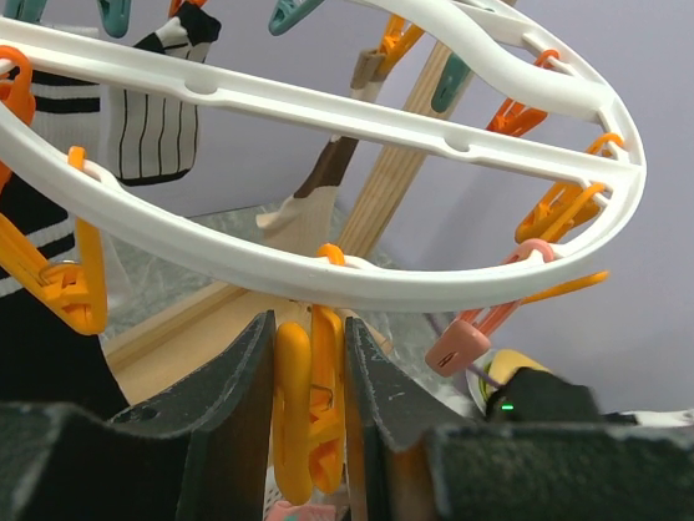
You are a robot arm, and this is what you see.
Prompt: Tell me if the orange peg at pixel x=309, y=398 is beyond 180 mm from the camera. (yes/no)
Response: no

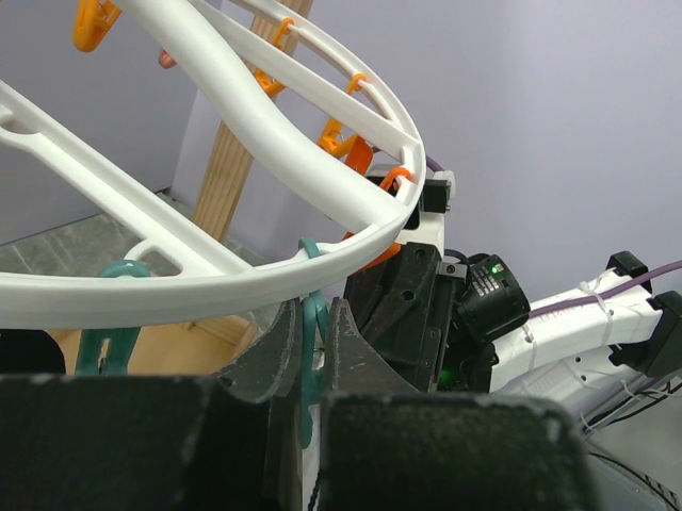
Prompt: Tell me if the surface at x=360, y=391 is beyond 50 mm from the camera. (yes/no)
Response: no

